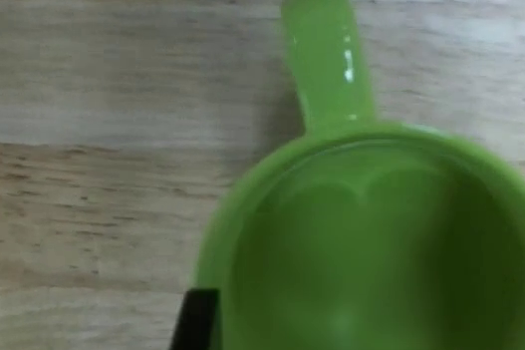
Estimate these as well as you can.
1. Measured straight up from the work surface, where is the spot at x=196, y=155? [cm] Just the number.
0.0
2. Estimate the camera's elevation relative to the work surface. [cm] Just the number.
25.2
